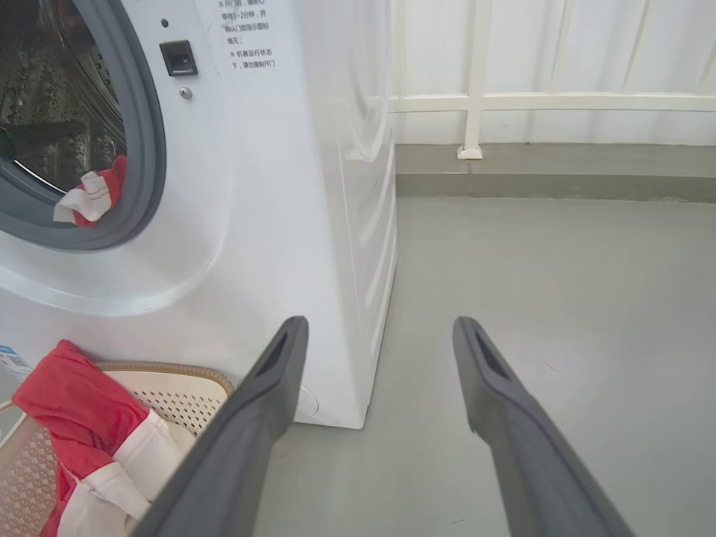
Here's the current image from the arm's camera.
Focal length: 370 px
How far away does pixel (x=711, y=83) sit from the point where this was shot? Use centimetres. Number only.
87.3

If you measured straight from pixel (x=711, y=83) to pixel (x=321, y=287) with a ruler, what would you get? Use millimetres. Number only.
1187

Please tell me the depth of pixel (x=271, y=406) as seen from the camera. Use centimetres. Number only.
7.6

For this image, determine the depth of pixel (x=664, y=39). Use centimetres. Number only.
84.1

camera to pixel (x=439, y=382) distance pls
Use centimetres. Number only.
53.9

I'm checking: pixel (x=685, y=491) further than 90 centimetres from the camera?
no

